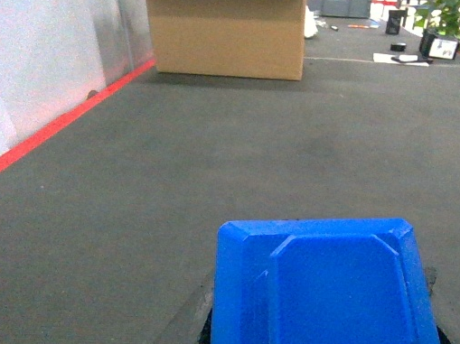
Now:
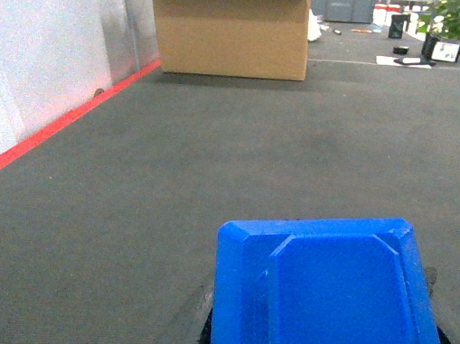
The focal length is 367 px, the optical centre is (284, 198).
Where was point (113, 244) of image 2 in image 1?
[106, 257]
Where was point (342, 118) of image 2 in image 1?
[339, 120]
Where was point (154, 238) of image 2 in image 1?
[149, 250]
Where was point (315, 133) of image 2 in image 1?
[312, 135]
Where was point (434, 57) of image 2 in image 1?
[431, 54]
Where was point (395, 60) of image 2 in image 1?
[392, 58]
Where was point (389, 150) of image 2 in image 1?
[388, 153]
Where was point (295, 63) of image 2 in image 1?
[292, 63]
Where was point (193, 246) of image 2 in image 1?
[189, 258]
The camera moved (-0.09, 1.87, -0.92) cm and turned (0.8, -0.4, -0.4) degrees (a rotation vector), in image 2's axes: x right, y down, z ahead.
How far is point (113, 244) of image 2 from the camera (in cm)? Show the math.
In image 1: (106, 257)
Lens distortion: small
Without the rotation = (106, 257) rotated by (-0.8, 0.4, 0.4) degrees = (108, 261)
Parallax in y = 261 - 244 = 17 px
Pixels from centre = 261 - 198 = 63 px
Depth = (focal length * move down - pixels from centre * move ahead) / parallax = (367 * 1.87 - 63 * (-0.92)) / 17 = (686.29 - (-57.96)) / 17 = 744.25 / 17 = 43.8 cm
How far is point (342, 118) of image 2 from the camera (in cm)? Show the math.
In image 1: (339, 120)
Lens distortion: small
Without the rotation = (339, 120) rotated by (-0.8, 0.4, 0.4) degrees = (342, 126)
Parallax in y = 126 - 118 = 8 px, too small to triangulate
Depth ~ 87.9 cm
